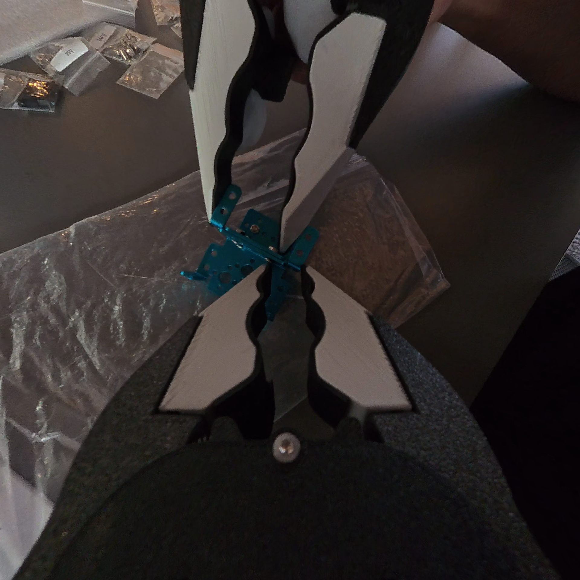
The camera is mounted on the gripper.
nearest pick (pixel <167, 380>, pixel <301, 153>): pixel <167, 380>
depth of pixel <314, 148>: 11 cm
direct distance pixel <314, 148>–pixel <136, 406>: 12 cm
distance from camera to pixel <136, 406>: 6 cm
depth to pixel <298, 208>: 12 cm
sensor-to-pixel <534, 372> distance: 15 cm
distance pixel <298, 208> to pixel <167, 380>: 9 cm
pixel <450, 113> depth (from camera): 23 cm
